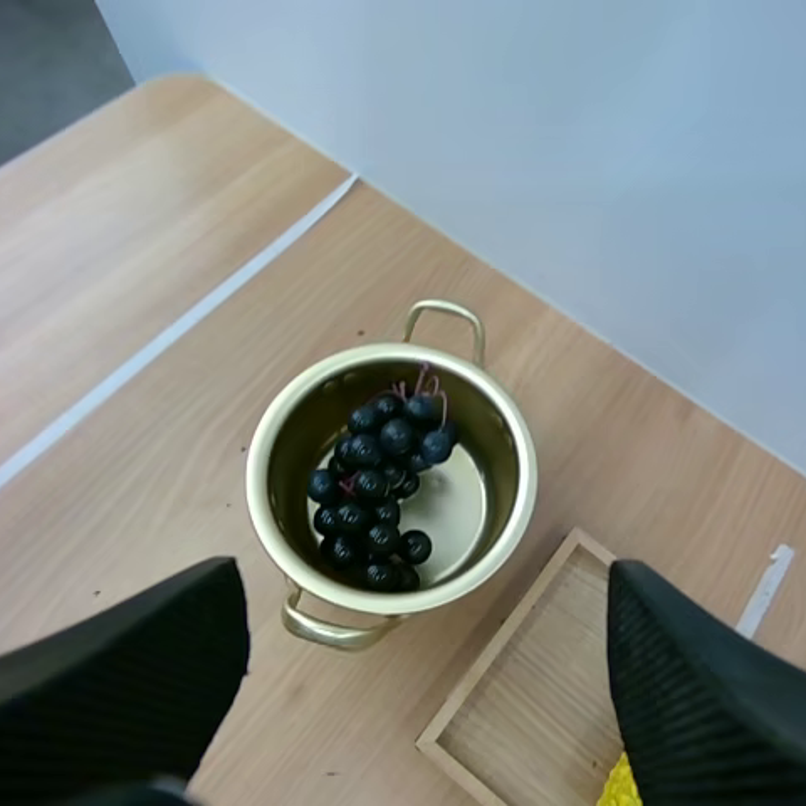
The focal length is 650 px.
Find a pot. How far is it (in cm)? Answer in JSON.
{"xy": [474, 502], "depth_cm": 43.2}
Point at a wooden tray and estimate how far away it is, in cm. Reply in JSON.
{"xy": [523, 731], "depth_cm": 37.7}
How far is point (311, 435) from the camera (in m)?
0.408
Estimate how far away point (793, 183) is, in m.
0.318
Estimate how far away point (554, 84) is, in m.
0.362
